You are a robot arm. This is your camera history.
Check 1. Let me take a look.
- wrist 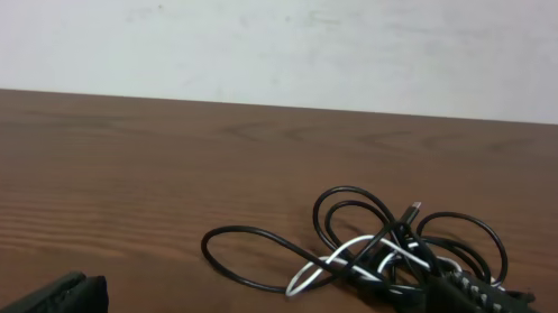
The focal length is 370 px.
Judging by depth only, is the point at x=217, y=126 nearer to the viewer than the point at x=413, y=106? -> yep
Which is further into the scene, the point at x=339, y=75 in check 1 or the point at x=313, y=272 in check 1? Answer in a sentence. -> Of the pair the point at x=339, y=75 in check 1 and the point at x=313, y=272 in check 1, the one farther out is the point at x=339, y=75 in check 1.
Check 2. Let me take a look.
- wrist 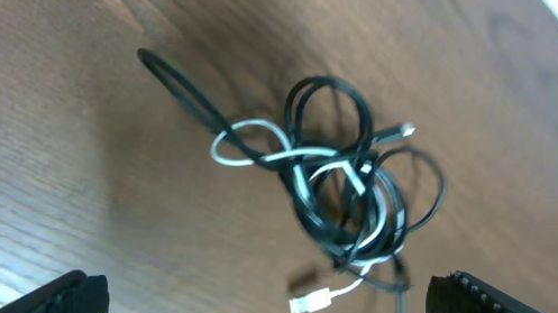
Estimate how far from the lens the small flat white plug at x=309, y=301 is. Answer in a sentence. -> The range from the camera to the small flat white plug at x=309, y=301 is 25.6 cm.
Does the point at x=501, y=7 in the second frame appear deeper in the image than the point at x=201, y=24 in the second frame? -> yep
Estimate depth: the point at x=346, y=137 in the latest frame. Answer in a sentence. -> The point at x=346, y=137 in the latest frame appears at a camera distance of 30.9 cm.
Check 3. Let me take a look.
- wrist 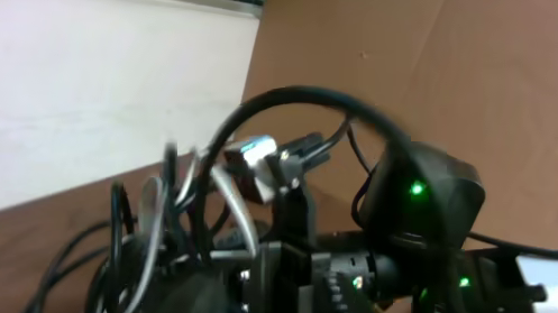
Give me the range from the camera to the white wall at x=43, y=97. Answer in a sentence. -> The estimated depth of the white wall at x=43, y=97 from the camera is 56.4 cm.
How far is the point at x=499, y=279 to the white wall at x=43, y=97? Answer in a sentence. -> The segment joining the point at x=499, y=279 and the white wall at x=43, y=97 has a length of 63.7 cm.
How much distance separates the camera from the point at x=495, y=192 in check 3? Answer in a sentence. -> The point at x=495, y=192 in check 3 is at a depth of 76.6 cm.
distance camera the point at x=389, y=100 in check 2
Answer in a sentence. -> The range from the camera to the point at x=389, y=100 in check 2 is 33.5 cm.
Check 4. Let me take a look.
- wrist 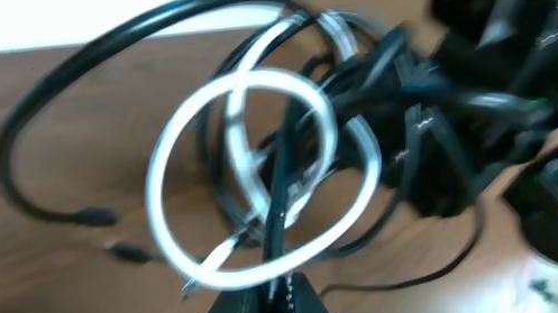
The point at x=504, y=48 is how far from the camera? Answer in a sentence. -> In camera coordinates, the point at x=504, y=48 has a depth of 18.3 cm.
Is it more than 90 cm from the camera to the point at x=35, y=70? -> nope
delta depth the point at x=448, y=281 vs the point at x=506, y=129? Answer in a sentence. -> The depth gap between the point at x=506, y=129 and the farther point at x=448, y=281 is 38.2 cm.
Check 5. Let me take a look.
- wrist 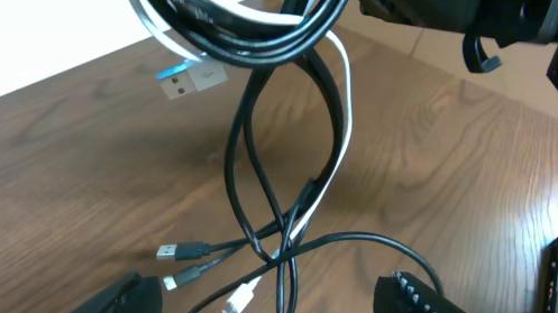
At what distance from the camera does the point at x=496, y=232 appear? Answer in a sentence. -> The distance between the camera and the point at x=496, y=232 comes out to 49.1 cm.
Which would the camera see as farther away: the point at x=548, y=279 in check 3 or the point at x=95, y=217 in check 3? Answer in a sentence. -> Between the point at x=548, y=279 in check 3 and the point at x=95, y=217 in check 3, the greater distance from the camera belongs to the point at x=95, y=217 in check 3.
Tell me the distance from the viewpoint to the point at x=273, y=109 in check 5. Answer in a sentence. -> The point at x=273, y=109 in check 5 lies at roughly 60.4 cm from the camera.
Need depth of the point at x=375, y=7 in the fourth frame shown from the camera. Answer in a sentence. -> Relative to the camera, the point at x=375, y=7 in the fourth frame shown sits at a depth of 81.2 cm.
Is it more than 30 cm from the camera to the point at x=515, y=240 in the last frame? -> yep
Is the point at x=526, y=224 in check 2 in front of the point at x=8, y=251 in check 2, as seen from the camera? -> nope
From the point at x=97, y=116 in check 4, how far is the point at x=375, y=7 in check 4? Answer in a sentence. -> As the crow flies, the point at x=97, y=116 in check 4 to the point at x=375, y=7 in check 4 is 62.2 cm.
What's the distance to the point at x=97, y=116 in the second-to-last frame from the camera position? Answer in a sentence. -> Measured from the camera, the point at x=97, y=116 in the second-to-last frame is 50.4 cm away.
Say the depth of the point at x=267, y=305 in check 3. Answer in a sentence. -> Along the camera's viewing axis, the point at x=267, y=305 in check 3 is 21.6 cm out.
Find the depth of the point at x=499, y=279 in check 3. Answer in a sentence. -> The distance between the lens and the point at x=499, y=279 in check 3 is 25.1 cm.
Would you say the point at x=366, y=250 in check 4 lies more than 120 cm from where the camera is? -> nope
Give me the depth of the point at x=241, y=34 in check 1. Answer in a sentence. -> Seen from the camera, the point at x=241, y=34 in check 1 lies at a depth of 56.1 cm.
